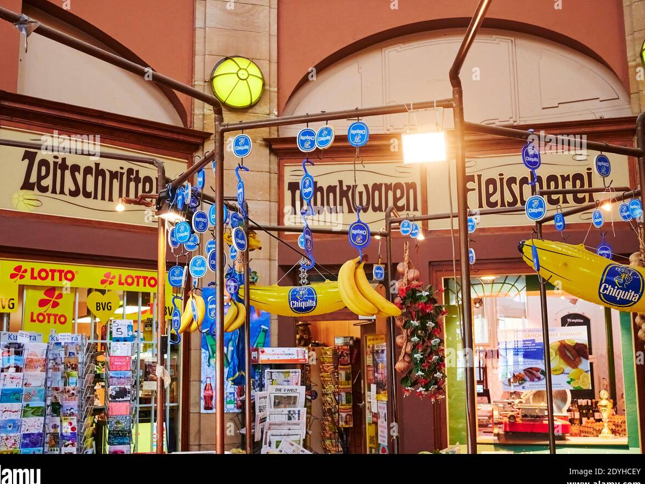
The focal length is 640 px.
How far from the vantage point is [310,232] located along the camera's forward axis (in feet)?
20.9

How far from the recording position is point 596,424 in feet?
32.0

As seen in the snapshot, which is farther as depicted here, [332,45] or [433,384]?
[332,45]

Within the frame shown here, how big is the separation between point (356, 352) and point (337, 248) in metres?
2.08

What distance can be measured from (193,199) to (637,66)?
7379 mm

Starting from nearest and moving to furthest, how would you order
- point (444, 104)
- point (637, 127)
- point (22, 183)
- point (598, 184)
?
point (444, 104), point (637, 127), point (22, 183), point (598, 184)

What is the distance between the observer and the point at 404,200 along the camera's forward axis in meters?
9.94

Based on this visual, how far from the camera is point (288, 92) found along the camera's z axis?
1015cm

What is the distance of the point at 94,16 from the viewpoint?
9.20 meters

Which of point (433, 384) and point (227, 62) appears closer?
point (433, 384)

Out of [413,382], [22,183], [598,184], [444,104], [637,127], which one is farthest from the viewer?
[598,184]

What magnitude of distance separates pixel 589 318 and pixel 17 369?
8007 mm

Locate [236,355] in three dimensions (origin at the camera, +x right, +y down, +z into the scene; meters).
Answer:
(-1.08, 1.43, 8.08)

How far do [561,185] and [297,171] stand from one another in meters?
4.03

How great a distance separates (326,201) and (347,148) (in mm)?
898

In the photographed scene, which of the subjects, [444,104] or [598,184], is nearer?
[444,104]

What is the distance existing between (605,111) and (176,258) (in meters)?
6.91

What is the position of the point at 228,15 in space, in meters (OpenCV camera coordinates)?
(-1.47, -3.52, 9.93)

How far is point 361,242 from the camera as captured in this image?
6.05 m

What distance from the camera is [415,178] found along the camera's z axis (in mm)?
9961

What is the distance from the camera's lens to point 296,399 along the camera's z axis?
8331mm

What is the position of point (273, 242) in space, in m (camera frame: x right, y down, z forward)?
(-0.75, 0.00, 9.79)

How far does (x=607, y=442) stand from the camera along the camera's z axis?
31.5 feet
